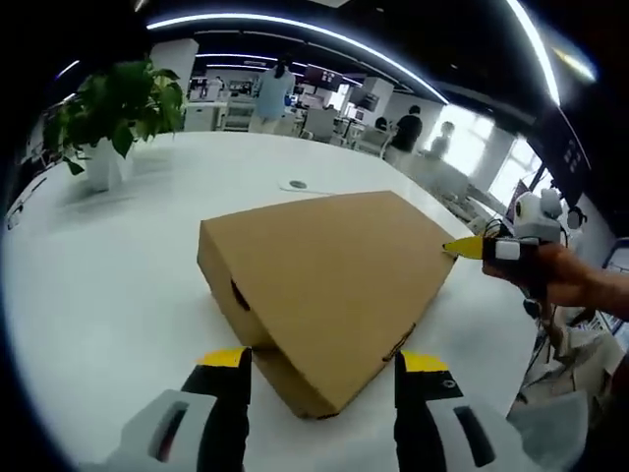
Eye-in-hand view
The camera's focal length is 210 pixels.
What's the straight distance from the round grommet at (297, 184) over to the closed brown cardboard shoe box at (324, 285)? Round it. Around 38 centimeters.
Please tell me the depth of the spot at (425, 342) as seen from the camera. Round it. Around 23 centimeters.
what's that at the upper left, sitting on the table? it's a leafy green plant in a white pot.
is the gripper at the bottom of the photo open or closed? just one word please open
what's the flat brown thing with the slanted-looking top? it's a closed cardboard box.
